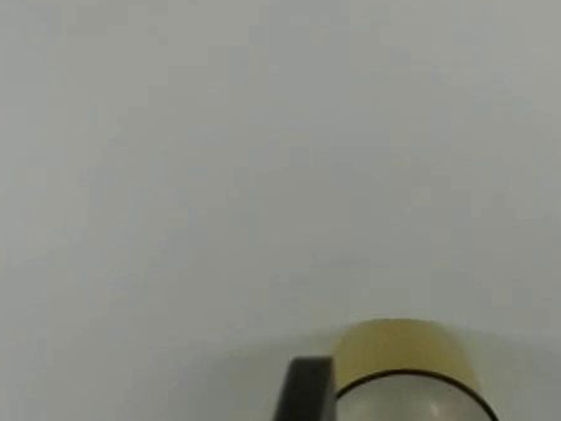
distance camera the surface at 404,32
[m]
I'd say 0.453 m.
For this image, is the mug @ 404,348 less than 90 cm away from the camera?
Yes.
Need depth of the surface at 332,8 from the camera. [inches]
It's about 17.8 in away.
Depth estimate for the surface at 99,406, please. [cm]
The surface at 99,406 sits about 51.1 cm away.
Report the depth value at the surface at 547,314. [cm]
Somewhere near 48.2 cm.
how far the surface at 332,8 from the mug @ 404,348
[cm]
16.6 cm
